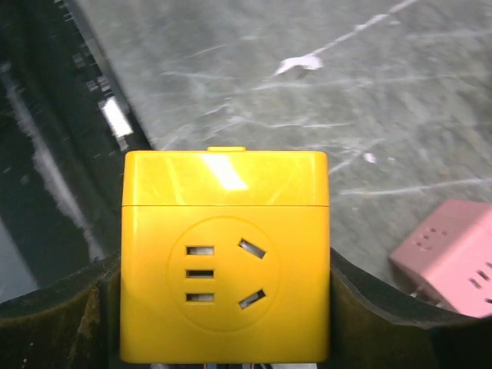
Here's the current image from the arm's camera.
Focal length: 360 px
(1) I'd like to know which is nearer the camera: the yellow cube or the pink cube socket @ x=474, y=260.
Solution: the yellow cube
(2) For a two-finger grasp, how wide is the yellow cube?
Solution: 5.6 centimeters
